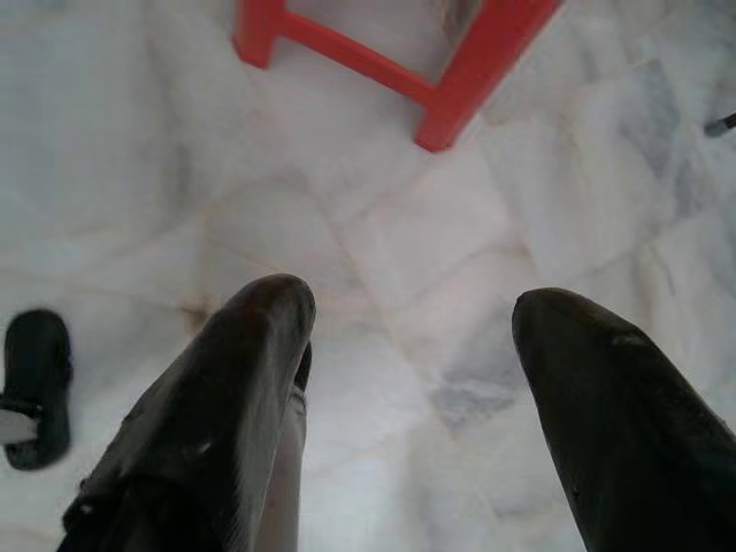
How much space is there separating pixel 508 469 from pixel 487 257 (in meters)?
0.33

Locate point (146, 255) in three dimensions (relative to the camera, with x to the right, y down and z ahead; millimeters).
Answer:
(-290, -22, 611)

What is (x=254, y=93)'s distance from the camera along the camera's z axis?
0.64 meters

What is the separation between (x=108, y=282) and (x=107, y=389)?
0.14 meters

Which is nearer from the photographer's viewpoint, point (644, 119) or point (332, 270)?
point (332, 270)

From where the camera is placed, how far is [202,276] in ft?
2.05

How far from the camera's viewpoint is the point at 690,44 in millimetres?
836

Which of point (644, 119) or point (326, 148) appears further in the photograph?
point (644, 119)

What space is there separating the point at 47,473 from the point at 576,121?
0.92m

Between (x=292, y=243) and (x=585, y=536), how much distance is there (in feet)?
1.96

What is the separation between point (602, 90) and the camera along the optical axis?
0.79m

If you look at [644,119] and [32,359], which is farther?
[644,119]

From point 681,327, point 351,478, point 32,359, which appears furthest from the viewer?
point 681,327

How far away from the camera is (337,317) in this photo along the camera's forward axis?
0.66 metres

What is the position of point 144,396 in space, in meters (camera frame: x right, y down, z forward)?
(-0.031, 0.017, 0.065)

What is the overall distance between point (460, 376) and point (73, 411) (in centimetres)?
52.3

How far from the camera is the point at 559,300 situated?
0.09 metres

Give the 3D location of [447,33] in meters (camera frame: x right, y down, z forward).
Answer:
(0.123, -0.360, 0.696)

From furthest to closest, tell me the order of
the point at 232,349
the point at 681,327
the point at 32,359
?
1. the point at 681,327
2. the point at 32,359
3. the point at 232,349

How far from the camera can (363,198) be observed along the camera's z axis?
2.191ft

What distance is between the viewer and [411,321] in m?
0.68

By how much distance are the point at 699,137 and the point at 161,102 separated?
90.1cm

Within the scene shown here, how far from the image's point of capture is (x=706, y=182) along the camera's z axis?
82.6cm
